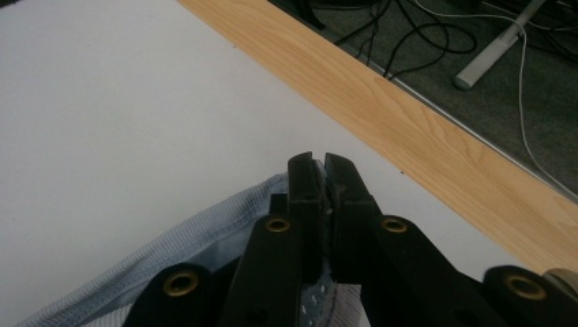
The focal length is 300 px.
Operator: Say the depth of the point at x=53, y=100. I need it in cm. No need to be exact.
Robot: 25
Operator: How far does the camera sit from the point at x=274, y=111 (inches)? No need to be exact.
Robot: 10
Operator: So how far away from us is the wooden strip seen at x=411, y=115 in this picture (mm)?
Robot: 295
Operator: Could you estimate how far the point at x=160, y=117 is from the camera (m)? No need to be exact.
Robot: 0.25
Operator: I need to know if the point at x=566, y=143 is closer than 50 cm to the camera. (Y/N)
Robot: N
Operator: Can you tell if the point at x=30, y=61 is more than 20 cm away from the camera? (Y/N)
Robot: Y
